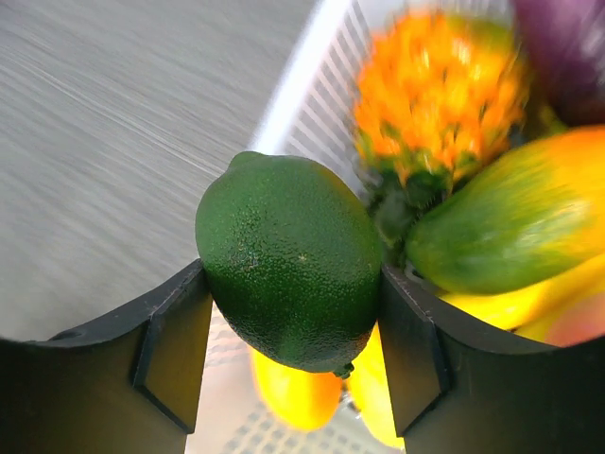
Question: By what amount is the spot at [486, 176] deeper than the spot at [178, 353]? I need it in cm. Number only.
Answer: 8.5

Question: How far are the spot at [438, 261] and the spot at [409, 276] from each other? I need it in cm. Number only.
Answer: 4.5

Question: nearer the camera? the spot at [409, 276] or the spot at [438, 261]
Answer: spot at [438, 261]

